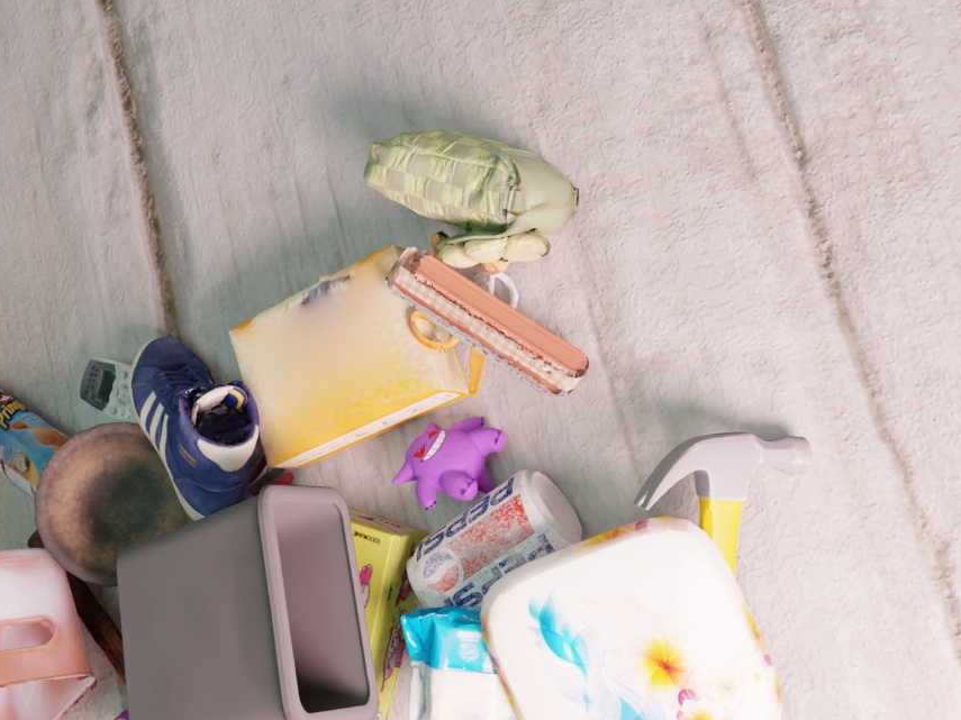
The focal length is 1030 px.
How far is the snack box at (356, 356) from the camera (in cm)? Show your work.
Edges: (265, 451), (484, 358)
True size ~ 22.1 cm
Size in the image = sqrt((484 - 265)**2 + (451 - 358)**2) = 238 px
Depth = focal length * true size / size in the image = 1030 * 22.1 / 238 = 95.6 cm
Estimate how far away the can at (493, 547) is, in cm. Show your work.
Edges: (415, 594), (566, 498)
True size ~ 15.0 cm
Size in the image = sqrt((566 - 415)**2 + (594 - 498)**2) = 179 px
Depth = focal length * true size / size in the image = 1030 * 15.0 / 179 = 86.3 cm
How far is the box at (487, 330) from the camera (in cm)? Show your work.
Edges: (395, 262), (579, 381)
True size ~ 18.3 cm
Size in the image = sqrt((579 - 395)**2 + (381 - 262)**2) = 219 px
Depth = focal length * true size / size in the image = 1030 * 18.3 / 219 = 86.1 cm
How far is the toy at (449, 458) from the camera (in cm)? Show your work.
Edges: (392, 481), (491, 481)
True size ~ 8.7 cm
Size in the image = 491 - 392 = 99 px
Depth = focal length * true size / size in the image = 1030 * 8.7 / 99 = 90.5 cm
